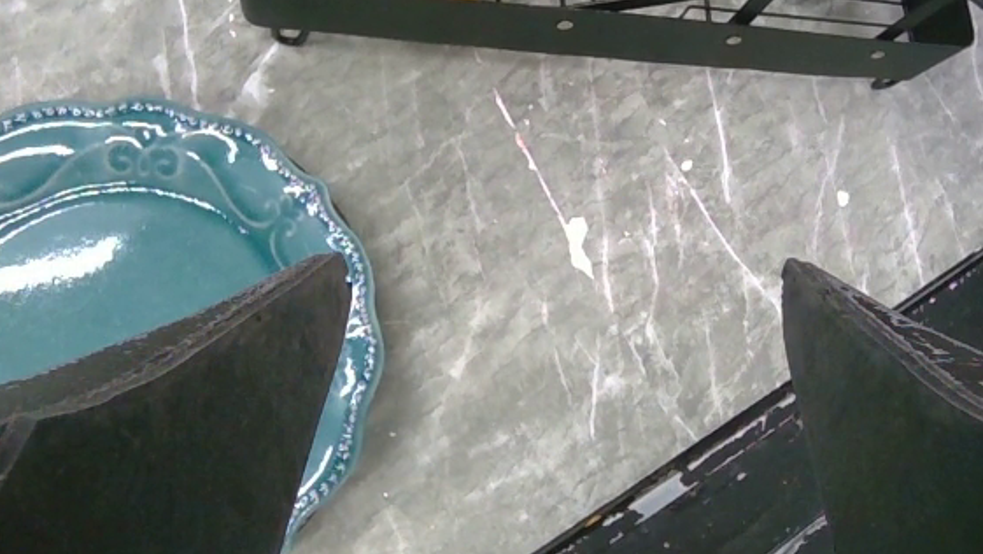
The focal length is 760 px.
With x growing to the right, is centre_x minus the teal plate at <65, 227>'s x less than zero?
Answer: no
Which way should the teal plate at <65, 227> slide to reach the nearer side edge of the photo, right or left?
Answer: left
